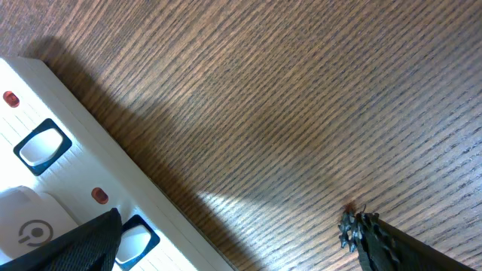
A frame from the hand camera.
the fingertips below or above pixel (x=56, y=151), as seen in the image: below
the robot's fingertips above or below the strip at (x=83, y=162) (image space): below
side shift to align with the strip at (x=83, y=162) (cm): left: 6.4
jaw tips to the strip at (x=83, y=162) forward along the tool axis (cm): 1.4
